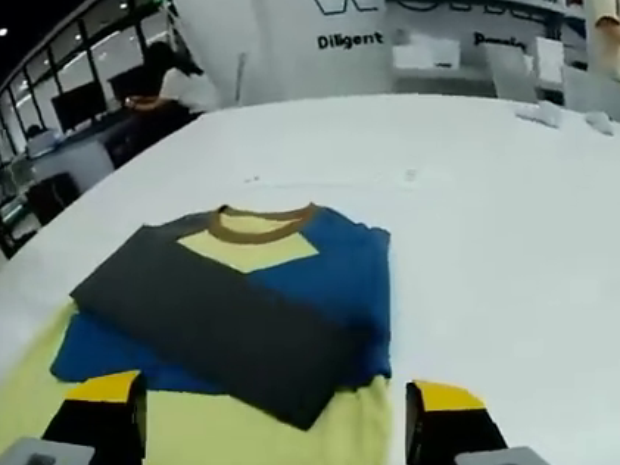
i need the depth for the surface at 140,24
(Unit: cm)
264.2 centimetres
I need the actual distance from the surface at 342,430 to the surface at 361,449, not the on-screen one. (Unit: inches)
0.7 inches
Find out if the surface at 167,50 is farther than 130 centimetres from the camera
yes
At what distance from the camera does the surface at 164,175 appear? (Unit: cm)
57.3 centimetres
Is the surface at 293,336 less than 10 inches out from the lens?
yes
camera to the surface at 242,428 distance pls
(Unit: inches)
6.4 inches
